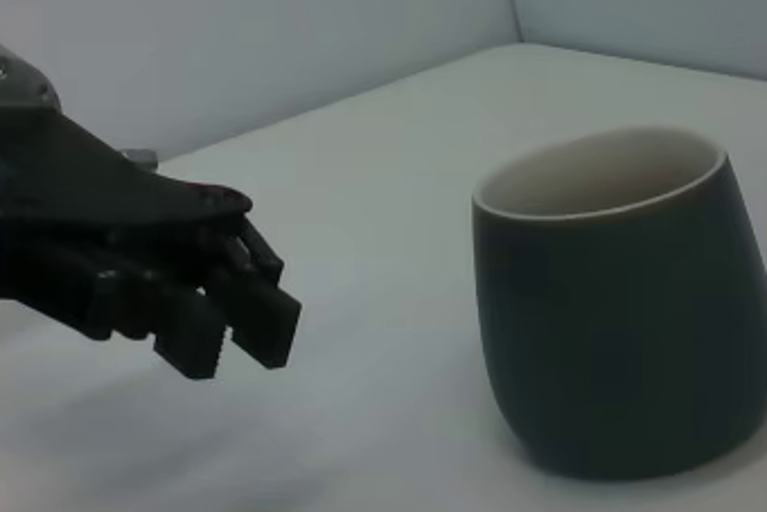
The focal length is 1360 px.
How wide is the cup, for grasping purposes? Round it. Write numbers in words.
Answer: nine centimetres
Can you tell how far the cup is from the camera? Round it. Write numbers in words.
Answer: forty-one centimetres
